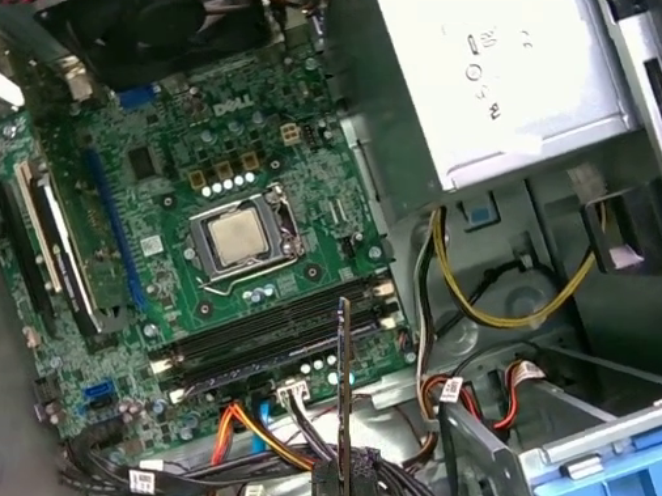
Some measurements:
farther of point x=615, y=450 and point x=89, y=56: point x=89, y=56
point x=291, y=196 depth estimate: 0.346 meters
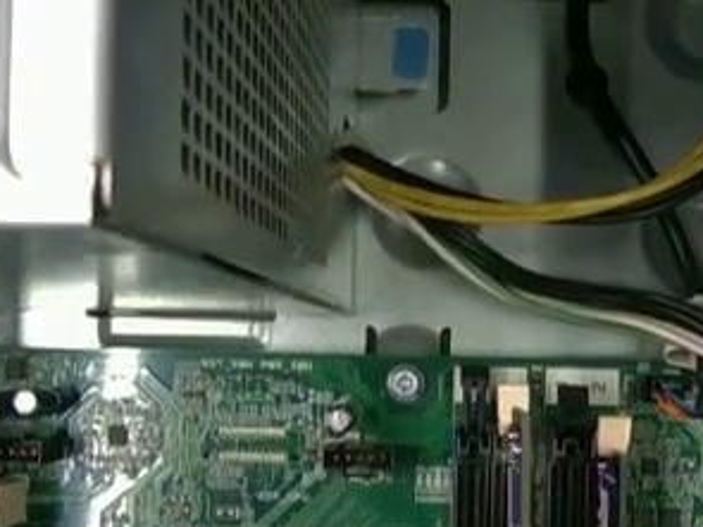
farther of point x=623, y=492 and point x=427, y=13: point x=427, y=13
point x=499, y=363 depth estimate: 0.212 meters
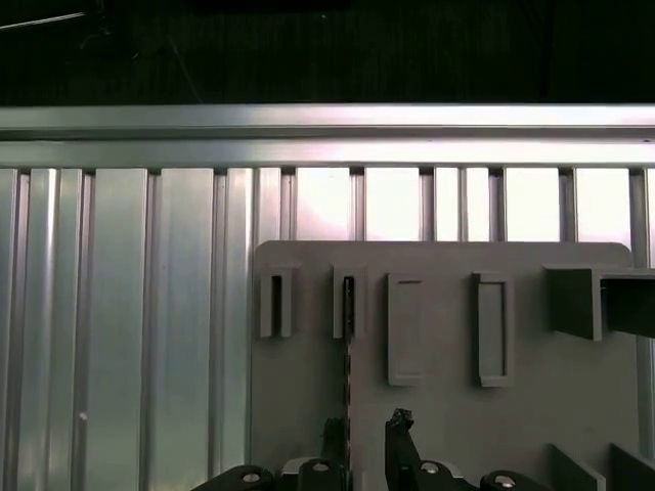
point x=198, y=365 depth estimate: 0.227 meters
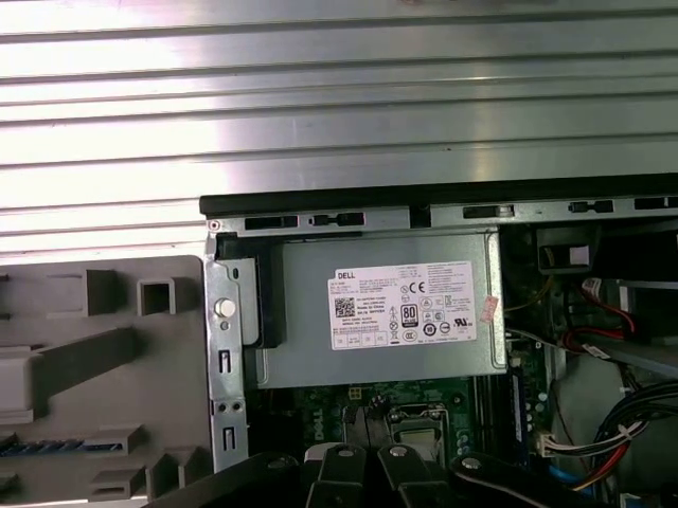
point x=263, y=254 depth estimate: 0.213 meters
